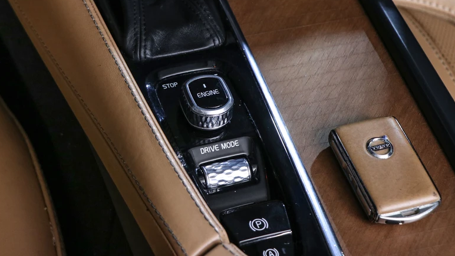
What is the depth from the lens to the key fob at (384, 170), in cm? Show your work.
Edge pixels: (357, 122), (413, 221)
Physical size across the view ≈ 7.5 cm
Size in the image = √((413 - 357)² + (221 - 122)²) = 114 px
Focal length ≈ 810 px
Depth = focal length × physical size / size in the image = 810 × 7.5 / 114 = 53.3 cm
